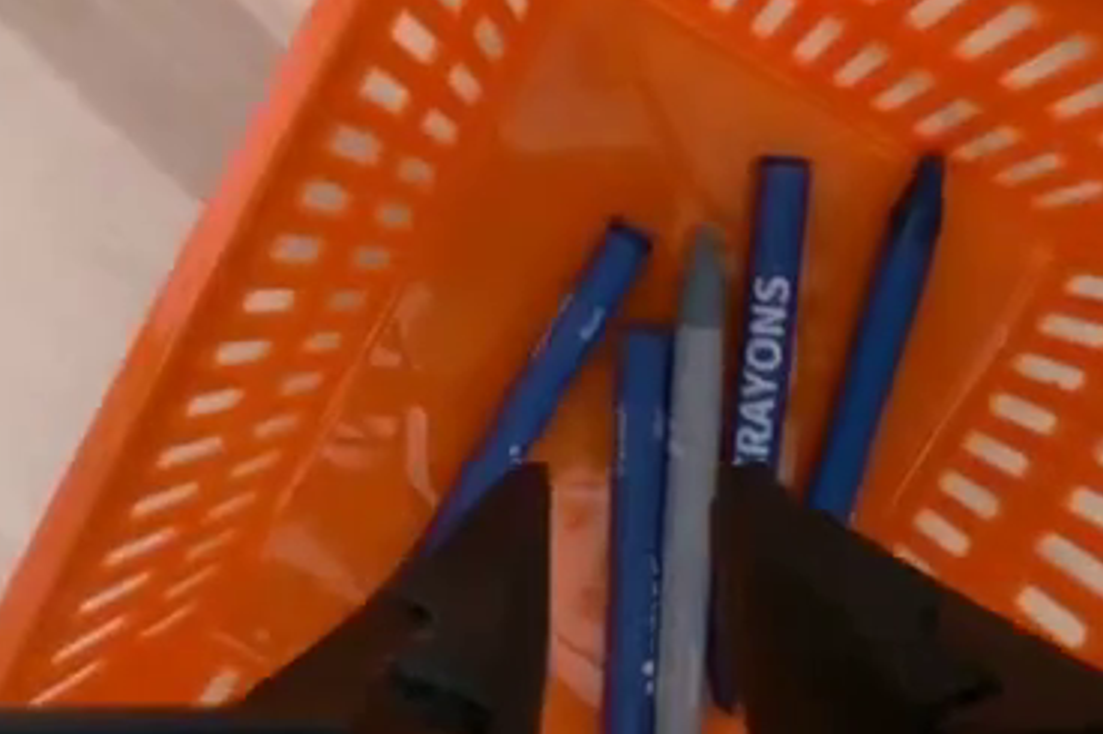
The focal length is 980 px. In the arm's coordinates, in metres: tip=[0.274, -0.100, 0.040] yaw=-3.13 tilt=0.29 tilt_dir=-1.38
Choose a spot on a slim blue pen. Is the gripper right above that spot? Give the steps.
Slim blue pen: pixel (612, 268)
Where the gripper would land: (633, 437)
Offset right in the picture ~ -0.004 m
Offset up in the picture ~ 0.026 m
Picture right, in the arm's axes = (cos(yaw), sin(yaw)) = (cos(-3.13), sin(-3.13)) = (-1.000, -0.012)
Picture up, in the arm's axes = (-sin(yaw), cos(yaw)) = (0.012, -1.000)
Move = offset right * picture right + offset up * picture up = -0.004 * (-1.000, -0.012) + 0.026 * (0.012, -1.000) = (0.004, -0.026) m
New position = tip + move = (0.274, -0.100) + (0.004, -0.026) = (0.278, -0.126) m
Length of the move = sqrt(0.004**2 + (-0.026)**2) = 0.026 m
Lined up (within 0.02 m)? 0.026 >= 0.02, so no
